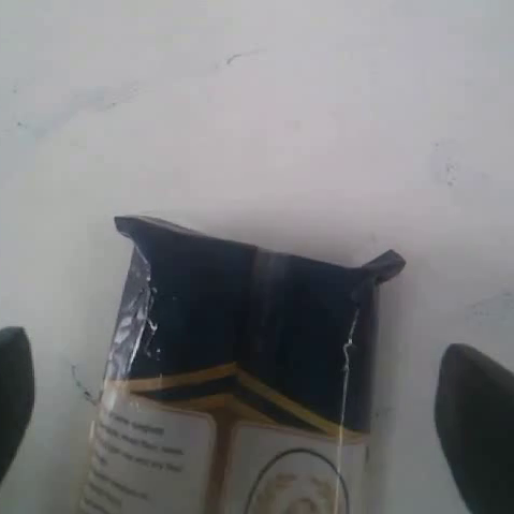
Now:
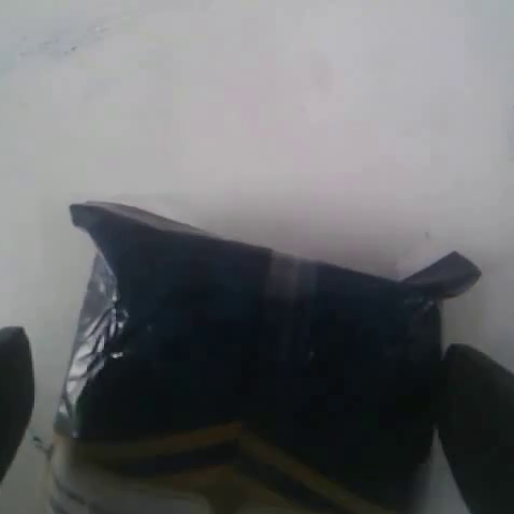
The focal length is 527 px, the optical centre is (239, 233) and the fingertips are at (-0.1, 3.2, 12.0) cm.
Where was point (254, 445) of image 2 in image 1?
[244, 377]
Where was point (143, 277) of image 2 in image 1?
[168, 266]
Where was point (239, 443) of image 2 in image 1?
[237, 378]
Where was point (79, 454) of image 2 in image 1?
[126, 389]
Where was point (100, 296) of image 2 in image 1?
[137, 281]
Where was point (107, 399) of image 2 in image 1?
[145, 351]
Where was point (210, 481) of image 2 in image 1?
[215, 404]
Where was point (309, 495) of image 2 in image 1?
[284, 414]
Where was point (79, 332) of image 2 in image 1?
[122, 307]
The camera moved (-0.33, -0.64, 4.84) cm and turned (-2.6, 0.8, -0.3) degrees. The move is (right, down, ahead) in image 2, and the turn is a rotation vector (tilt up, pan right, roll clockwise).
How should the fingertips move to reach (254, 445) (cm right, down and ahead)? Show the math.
Same point in image 1: (244, 377)
Lens distortion: small
With the camera's turn undone = (244, 377) rotated by (2.6, -0.8, 0.3) degrees = (236, 352)
Shift in y = 352 − 445 = -93 px
Pixels from centre = 352 − 233 = 119 px
Depth = (focal length × move down − pixels from centre × move ahead) / shift = (527 × (-0.64) − 119 × 4.84) / (-93) = (-337.28 − 575.96) / (-93) = -913.24 / (-93) = 9.8 cm
Right of the camera = (x − centre x) × depth / focal length = (254 − 239) × 9.8 / 527 = 0.3 cm
Down from the camera = (y − centre y) × depth / focal length = (445 − 233) × 9.8 / 527 = 3.9 cm
Offset = (right, down, depth) − fingertips = (0.3, 3.9, 9.8) − (-0.1, 3.2, 12.0) = (0.4, 0.7, -2.2) cm
Is that point where the fingertips would close? yes
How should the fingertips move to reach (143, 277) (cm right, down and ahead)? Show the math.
Same point in image 1: (168, 266)
Lens distortion: small
With the camera's turn undone = (168, 266) rotated by (2.6, -0.8, 0.3) degrees = (161, 242)
Shift in y = 242 − 277 = -35 px
Pixels from centre = 242 − 233 = 9 px
Depth = (focal length × move down − pixels from centre × move ahead) / shift = (527 × (-0.64) − 9 × 4.84) / (-35) = (-337.28 − 43.56) / (-35) = -380.84 / (-35) = 10.9 cm
Right of the camera = (x − centre x) × depth / focal length = (143 − 239) × 10.9 / 527 = -2.0 cm
Down from the camera = (y − centre y) × depth / focal length = (277 − 233) × 10.9 / 527 = 0.9 cm
Offset = (right, down, depth) − fingertips = (-2.0, 0.9, 10.9) − (-0.1, 3.2, 12.0) = (-1.9, -2.3, -1.1) cm
Is that point where the fingertips would close? no
